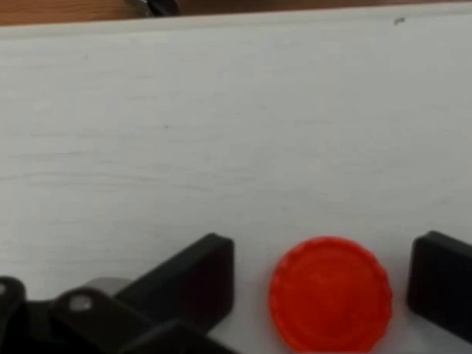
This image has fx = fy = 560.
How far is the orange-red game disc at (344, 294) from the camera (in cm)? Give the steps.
Actual size ≈ 3.2 cm
Edge pixels: (269, 294), (391, 294)
Size in pixels = 391 − 269 = 122 px
Distance = focal length × actual size / size in pixels = 560 × 3.2 / 122 = 14.7 cm
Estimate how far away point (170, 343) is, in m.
0.10
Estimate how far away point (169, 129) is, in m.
0.16
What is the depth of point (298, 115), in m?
0.16
